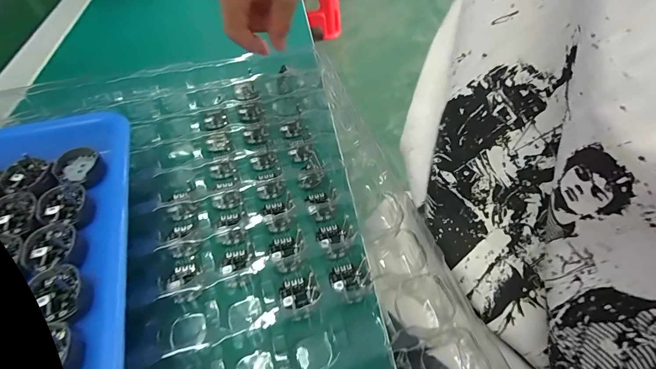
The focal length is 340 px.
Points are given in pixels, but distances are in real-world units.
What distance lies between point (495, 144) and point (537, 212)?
55 mm

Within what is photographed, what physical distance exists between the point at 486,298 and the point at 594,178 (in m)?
0.132

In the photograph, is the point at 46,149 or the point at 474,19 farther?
the point at 46,149

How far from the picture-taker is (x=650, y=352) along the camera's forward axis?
0.166 metres

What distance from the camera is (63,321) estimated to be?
0.160m

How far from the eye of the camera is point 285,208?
24.4 cm

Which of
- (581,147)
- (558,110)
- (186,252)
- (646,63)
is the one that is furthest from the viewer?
(186,252)

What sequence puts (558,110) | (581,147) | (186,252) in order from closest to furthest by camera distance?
1. (581,147)
2. (558,110)
3. (186,252)

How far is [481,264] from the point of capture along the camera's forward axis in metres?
0.248

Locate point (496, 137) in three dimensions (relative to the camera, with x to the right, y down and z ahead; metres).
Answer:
(0.111, -0.031, 0.221)

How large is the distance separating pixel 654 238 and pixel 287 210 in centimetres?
19.7

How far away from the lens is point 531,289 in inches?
9.57

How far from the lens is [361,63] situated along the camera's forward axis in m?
1.578

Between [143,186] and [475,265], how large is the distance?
10.05 inches

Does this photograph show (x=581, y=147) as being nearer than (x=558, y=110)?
Yes

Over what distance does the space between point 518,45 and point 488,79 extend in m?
0.023

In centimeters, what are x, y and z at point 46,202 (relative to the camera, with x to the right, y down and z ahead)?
(-16.9, 1.1, 20.2)

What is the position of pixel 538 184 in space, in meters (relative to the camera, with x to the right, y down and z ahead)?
(0.139, 0.000, 0.222)

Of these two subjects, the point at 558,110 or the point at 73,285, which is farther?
the point at 558,110

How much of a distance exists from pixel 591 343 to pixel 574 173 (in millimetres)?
103

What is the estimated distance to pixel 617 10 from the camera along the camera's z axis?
12.7cm

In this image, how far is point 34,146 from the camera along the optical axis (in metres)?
0.221

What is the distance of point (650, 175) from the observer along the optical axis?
12.8 cm
